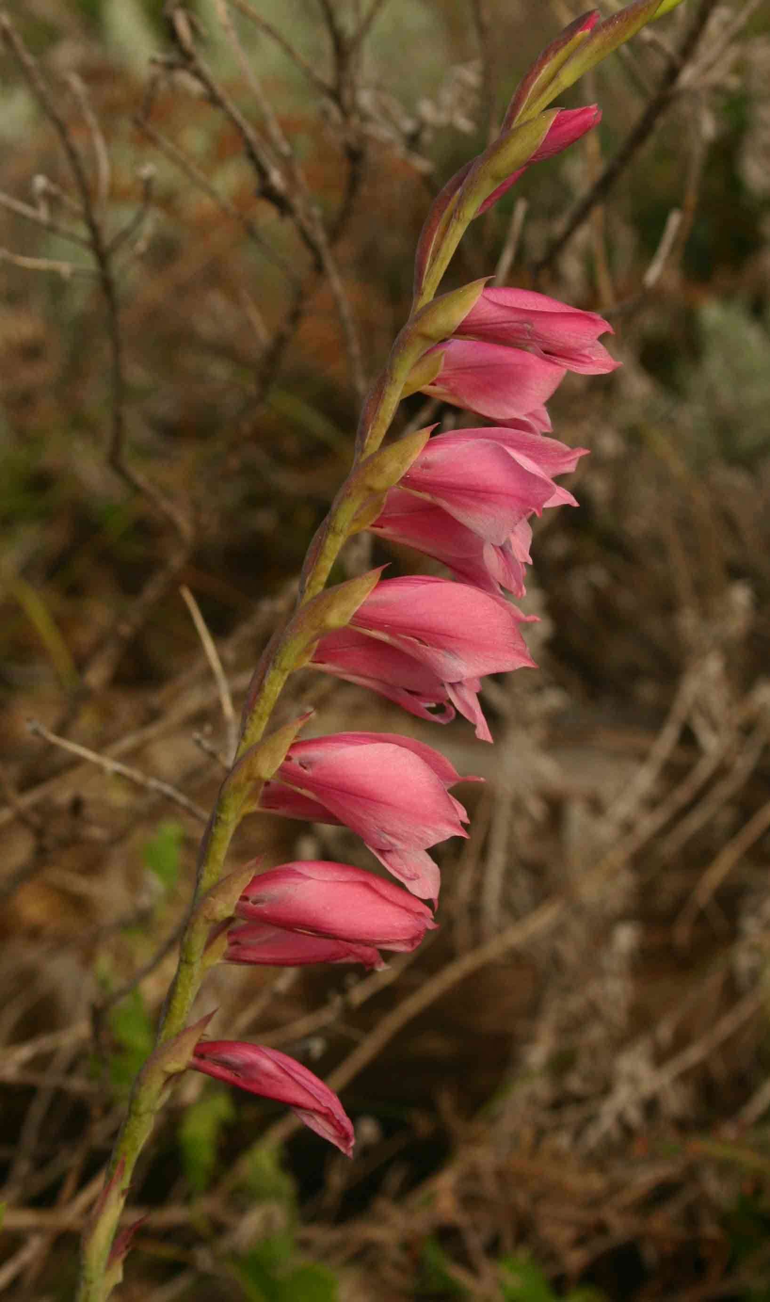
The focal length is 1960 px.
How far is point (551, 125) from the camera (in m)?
0.27
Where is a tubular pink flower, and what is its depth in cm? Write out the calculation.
Pixel: (429, 646)
Opposite edges: (317, 646), (525, 646)
Size in pixels = 525 − 317 = 208 px
Physical size ≈ 3.1 cm
Distance = focal length × physical size / size in pixels = 1960 × 3.1 / 208 = 29.2 cm
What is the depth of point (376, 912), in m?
0.29
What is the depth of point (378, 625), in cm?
28.9
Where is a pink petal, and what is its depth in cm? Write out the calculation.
Pixel: (335, 904)
Opposite edges: (246, 888), (434, 922)
Size in pixels = √((434 − 246)² + (922 − 888)²) = 191 px
Physical size ≈ 2.8 cm
Distance = focal length × physical size / size in pixels = 1960 × 2.8 / 191 = 28.7 cm
